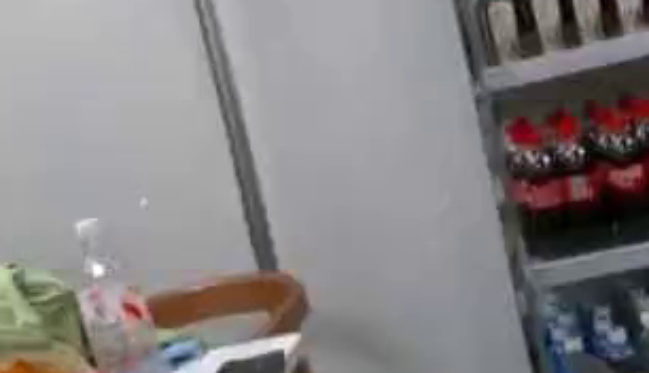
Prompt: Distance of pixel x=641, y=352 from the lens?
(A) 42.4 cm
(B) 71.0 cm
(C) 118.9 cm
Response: C

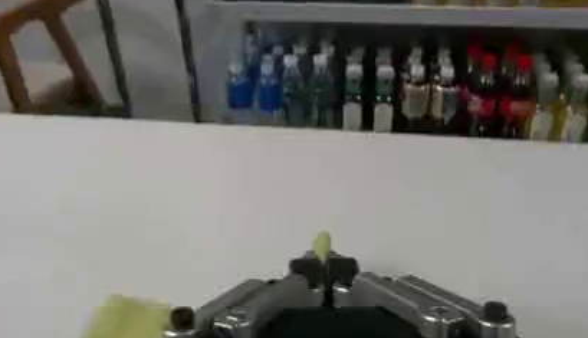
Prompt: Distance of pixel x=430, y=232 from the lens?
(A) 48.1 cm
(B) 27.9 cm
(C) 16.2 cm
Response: B

